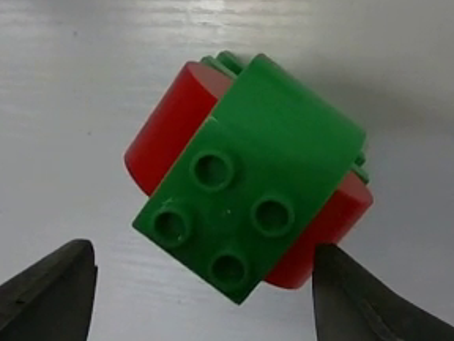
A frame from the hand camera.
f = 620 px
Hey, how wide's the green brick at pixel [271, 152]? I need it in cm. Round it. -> 3 cm
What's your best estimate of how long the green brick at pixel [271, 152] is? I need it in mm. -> 50 mm
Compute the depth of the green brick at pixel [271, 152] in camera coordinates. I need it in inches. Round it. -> 5 in
